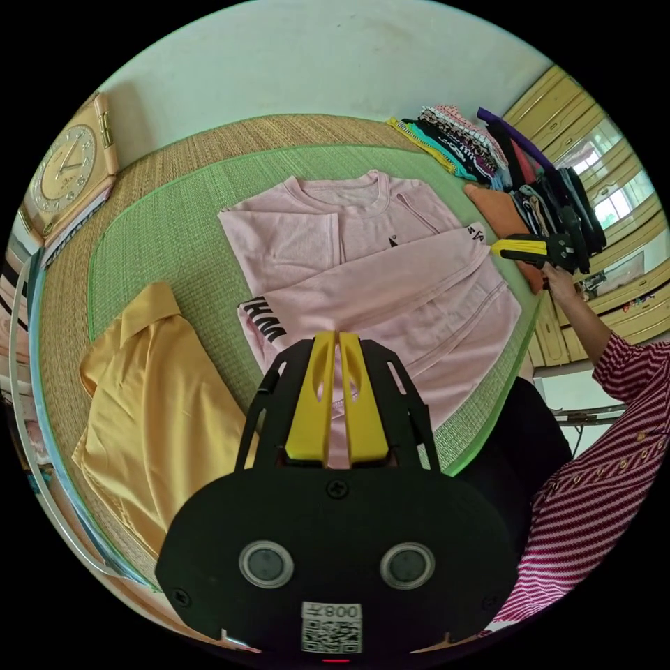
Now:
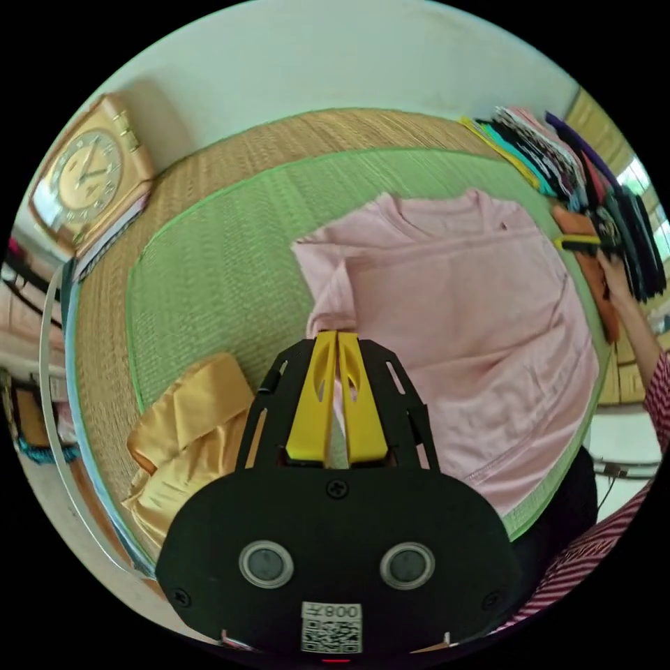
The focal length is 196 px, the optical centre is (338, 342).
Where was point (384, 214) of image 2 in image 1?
[290, 191]
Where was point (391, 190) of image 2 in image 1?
[299, 175]
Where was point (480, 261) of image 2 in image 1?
[369, 218]
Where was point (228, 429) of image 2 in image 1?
[157, 326]
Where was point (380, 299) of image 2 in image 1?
[278, 243]
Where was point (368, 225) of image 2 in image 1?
[276, 198]
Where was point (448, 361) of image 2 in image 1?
[334, 281]
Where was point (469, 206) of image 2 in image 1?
[367, 183]
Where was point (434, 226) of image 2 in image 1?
[330, 197]
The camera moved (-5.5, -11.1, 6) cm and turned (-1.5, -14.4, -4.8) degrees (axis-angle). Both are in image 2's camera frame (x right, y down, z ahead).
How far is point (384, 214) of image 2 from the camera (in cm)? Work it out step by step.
Match in image 1: (290, 191)
Lens distortion: too large to triangulate
Depth: about 23.2 cm
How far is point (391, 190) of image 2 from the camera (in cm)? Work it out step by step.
Match in image 1: (299, 175)
Lens distortion: too large to triangulate
Depth: about 25.1 cm
